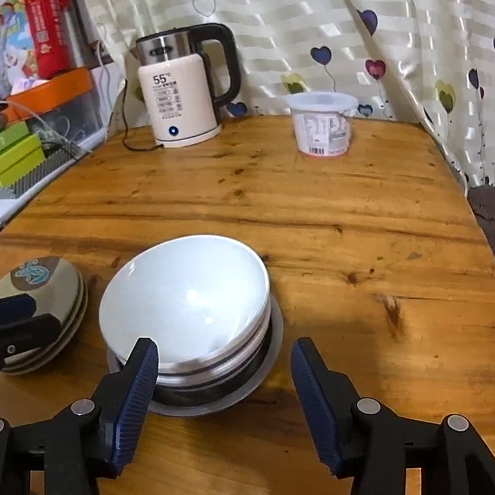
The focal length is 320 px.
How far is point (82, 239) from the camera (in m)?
0.409
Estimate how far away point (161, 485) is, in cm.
17.1
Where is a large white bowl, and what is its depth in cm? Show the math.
Location: (195, 295)
Edge pixels: (101, 329), (268, 277)
Size in pixels = √((268 - 101)² + (329 - 277)²) = 175 px
Actual size ≈ 10.8 cm
Depth = focal length × actual size / size in pixels = 320 × 10.8 / 175 = 19.7 cm
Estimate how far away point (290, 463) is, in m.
0.170
